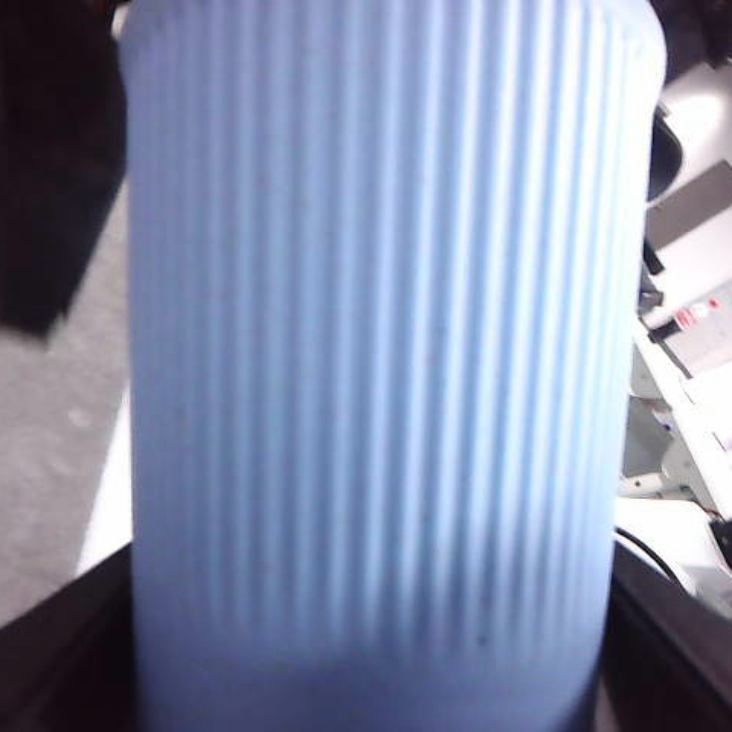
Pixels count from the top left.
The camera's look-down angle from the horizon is 27°.
